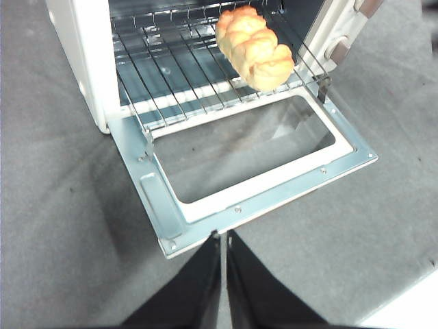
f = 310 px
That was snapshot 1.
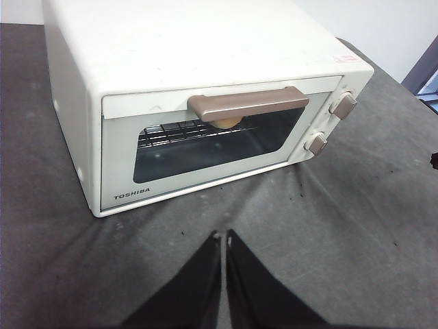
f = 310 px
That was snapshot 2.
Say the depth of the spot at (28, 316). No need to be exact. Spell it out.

Thirty centimetres

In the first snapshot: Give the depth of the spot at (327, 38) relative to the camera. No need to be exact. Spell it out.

Forty-two centimetres

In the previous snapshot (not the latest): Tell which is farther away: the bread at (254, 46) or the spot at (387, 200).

The spot at (387, 200)

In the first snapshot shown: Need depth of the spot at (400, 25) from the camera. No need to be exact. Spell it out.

Sixty-seven centimetres

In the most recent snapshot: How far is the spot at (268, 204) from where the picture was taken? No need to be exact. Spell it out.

Forty-eight centimetres

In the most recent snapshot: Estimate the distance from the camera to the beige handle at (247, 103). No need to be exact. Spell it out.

Thirty centimetres

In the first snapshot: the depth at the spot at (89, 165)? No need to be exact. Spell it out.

Thirty-six centimetres

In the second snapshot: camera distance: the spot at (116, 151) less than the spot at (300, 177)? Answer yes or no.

Yes

